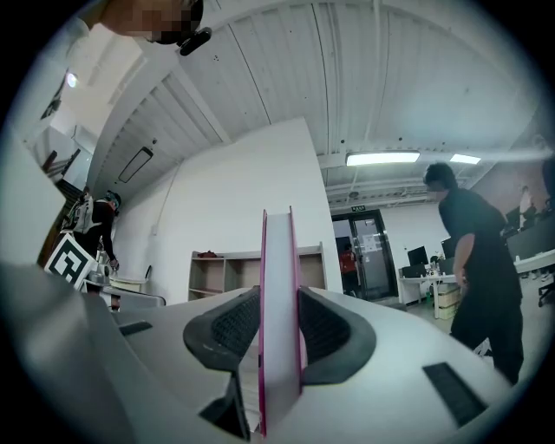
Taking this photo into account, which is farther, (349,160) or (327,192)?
(327,192)

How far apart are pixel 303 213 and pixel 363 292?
3132 mm

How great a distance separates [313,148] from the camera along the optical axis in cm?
106.8

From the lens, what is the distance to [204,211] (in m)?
1.126

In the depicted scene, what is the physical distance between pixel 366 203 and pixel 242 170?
3.134m

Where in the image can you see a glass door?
[371, 257]

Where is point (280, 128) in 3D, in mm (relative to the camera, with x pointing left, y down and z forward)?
(-9, -1107, 1326)

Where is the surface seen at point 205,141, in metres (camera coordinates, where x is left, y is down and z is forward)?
(1.076, -1.196, 1.572)

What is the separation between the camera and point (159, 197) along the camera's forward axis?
1.570 meters

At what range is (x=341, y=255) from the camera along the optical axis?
3.096m

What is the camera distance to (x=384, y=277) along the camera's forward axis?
8.587 ft

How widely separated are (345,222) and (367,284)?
171.8 cm

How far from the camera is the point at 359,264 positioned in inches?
114.44

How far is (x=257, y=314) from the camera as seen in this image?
96 millimetres

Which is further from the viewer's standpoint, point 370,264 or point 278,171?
point 370,264

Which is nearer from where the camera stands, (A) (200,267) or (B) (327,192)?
(A) (200,267)

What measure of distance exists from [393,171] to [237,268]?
10.268 feet

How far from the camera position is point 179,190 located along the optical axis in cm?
142.1
